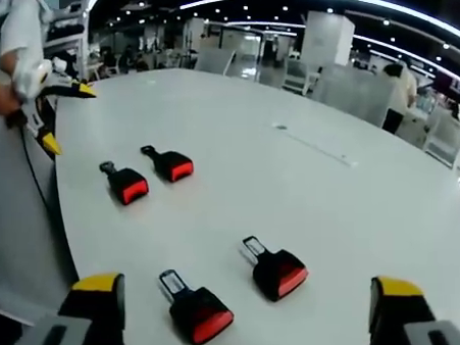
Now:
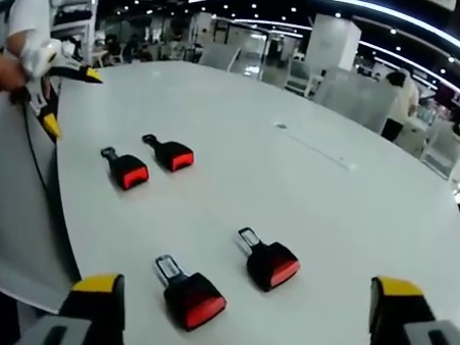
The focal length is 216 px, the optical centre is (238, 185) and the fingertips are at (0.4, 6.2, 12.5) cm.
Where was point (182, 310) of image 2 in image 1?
[189, 326]
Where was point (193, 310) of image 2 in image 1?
[200, 325]
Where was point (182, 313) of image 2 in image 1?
[189, 329]
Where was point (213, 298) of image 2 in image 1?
[220, 313]
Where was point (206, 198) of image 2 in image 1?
[207, 208]
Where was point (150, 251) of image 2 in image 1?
[153, 266]
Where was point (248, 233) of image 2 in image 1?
[253, 241]
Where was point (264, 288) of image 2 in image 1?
[272, 298]
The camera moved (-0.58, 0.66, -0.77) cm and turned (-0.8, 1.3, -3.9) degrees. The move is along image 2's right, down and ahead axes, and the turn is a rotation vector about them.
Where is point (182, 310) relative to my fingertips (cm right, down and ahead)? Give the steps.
Match in image 1: (189, 326)
Lens distortion: too large to triangulate
Estimated depth ≈ 17.0 cm
Right of the camera ≈ -5.2 cm
Down from the camera ≈ 11.6 cm
From the fingertips = (right, down, depth) - fingertips = (-5.2, 11.6, 17.0) - (0.4, 6.2, 12.5) = (-5.6, 5.4, 4.5) cm
If I closed now, would that point be between the fingertips? no
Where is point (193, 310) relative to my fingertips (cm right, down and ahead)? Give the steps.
Match in image 1: (200, 325)
Lens distortion: too large to triangulate
Estimated depth ≈ 17.1 cm
Right of the camera ≈ -4.2 cm
Down from the camera ≈ 11.5 cm
From the fingertips = (right, down, depth) - fingertips = (-4.2, 11.5, 17.1) - (0.4, 6.2, 12.5) = (-4.6, 5.3, 4.6) cm
If I closed now, would that point be between the fingertips? no
